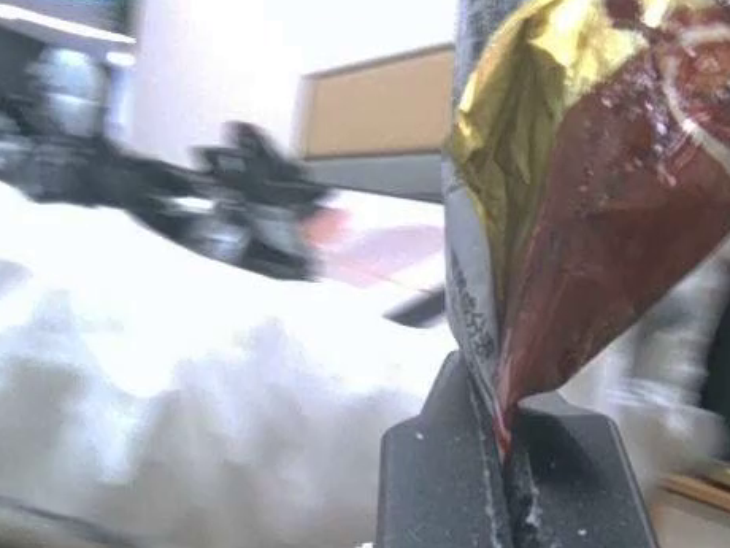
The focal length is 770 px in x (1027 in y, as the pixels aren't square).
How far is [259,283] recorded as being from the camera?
809 mm

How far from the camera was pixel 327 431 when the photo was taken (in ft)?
2.491

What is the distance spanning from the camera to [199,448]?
661mm

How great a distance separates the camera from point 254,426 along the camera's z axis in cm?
71.4

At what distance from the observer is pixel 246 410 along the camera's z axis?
71.0 centimetres

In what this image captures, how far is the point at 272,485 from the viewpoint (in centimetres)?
72.3

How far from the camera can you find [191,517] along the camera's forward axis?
0.663m

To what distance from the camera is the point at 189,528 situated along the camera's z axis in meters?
0.663

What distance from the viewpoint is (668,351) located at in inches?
39.15
